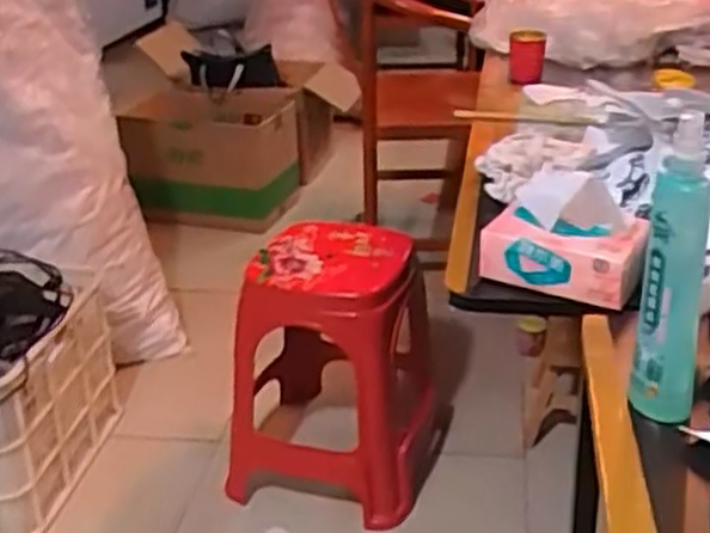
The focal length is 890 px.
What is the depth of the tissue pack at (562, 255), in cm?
78.8
